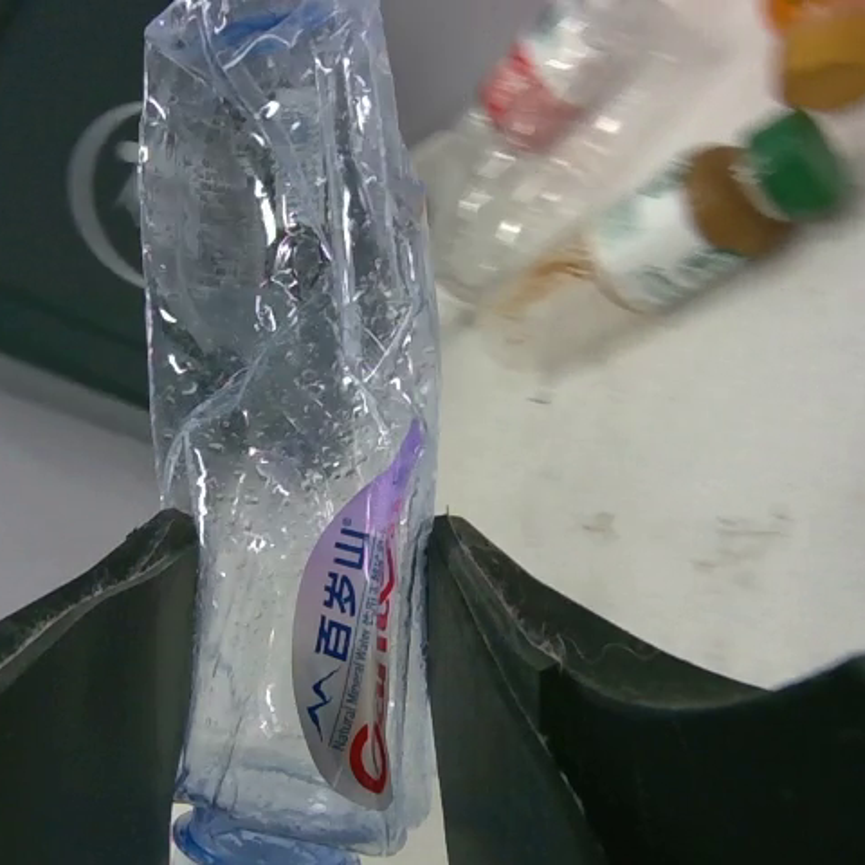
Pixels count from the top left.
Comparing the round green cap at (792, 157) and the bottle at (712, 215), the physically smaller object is the round green cap.
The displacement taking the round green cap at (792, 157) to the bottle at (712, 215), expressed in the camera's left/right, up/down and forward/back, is 0.8 inches left, 0.6 inches down and 0.8 inches forward.
